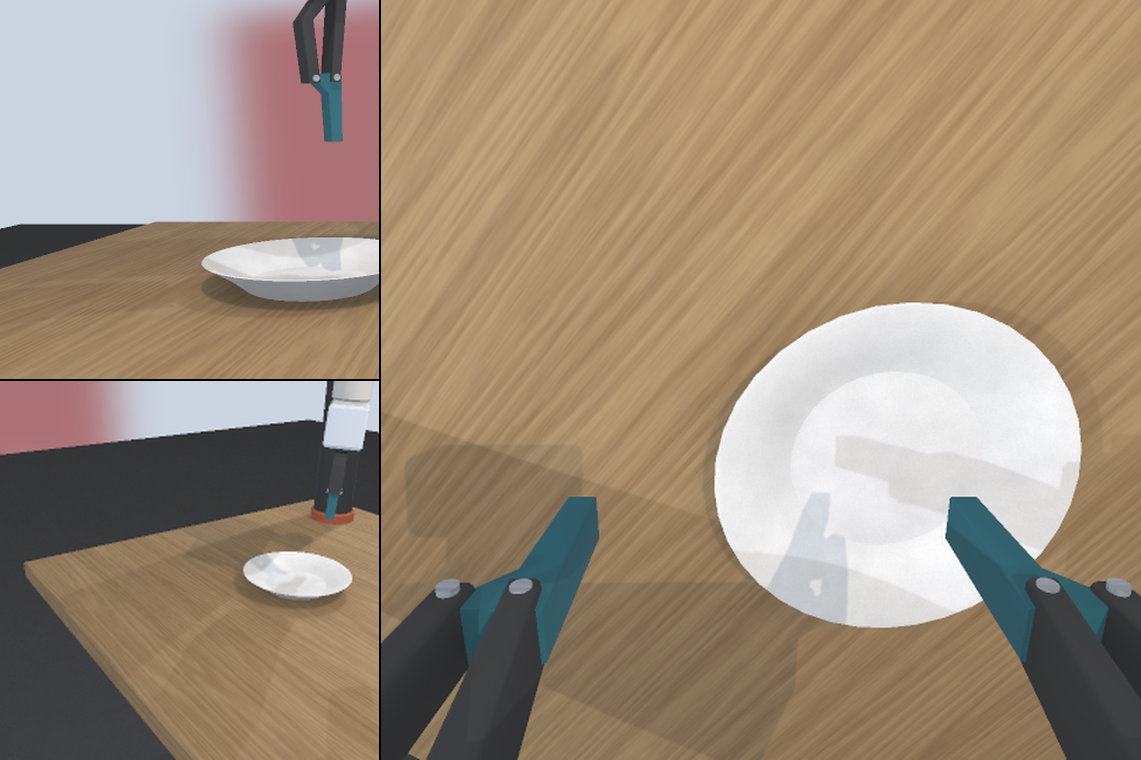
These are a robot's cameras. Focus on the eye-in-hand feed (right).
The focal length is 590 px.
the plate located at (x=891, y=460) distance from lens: 283 millimetres
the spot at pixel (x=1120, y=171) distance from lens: 246 millimetres
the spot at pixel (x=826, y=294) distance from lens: 258 millimetres
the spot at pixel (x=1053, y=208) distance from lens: 250 millimetres
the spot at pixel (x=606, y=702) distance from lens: 333 millimetres
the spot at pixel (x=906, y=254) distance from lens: 253 millimetres
